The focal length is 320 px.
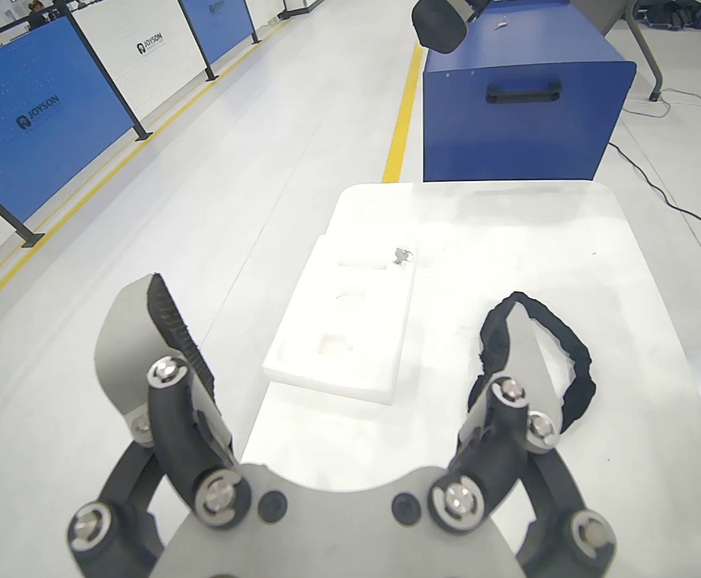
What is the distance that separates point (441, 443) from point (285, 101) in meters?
3.15

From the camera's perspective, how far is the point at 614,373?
0.43m

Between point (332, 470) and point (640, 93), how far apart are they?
3.01 metres

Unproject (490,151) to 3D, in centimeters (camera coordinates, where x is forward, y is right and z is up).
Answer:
(73.7, 33.1, 32.5)

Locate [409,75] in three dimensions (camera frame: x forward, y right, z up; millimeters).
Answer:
(2656, 514, 1843)

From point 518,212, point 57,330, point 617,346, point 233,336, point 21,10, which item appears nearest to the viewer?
point 617,346

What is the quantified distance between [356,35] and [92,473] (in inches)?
181.66

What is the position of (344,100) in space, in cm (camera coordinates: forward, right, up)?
(258.5, -5.1, 157.6)

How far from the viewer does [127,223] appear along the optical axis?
6.581 feet

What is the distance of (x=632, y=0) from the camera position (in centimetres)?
153.9

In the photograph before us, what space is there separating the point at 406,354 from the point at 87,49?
3.51 m

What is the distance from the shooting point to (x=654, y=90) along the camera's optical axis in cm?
192.1

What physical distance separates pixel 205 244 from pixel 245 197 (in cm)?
41.8

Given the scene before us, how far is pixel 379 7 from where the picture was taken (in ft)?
13.80

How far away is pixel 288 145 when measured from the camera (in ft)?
7.46

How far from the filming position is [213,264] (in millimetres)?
1609

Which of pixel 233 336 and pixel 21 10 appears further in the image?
pixel 21 10

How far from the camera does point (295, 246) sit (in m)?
1.59

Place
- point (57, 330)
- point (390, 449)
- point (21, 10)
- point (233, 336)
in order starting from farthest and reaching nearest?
point (21, 10)
point (57, 330)
point (233, 336)
point (390, 449)

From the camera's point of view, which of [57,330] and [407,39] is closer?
[57,330]

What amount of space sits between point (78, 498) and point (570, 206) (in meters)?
1.72

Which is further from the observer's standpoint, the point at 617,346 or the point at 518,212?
the point at 518,212

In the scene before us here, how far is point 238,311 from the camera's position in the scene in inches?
54.77
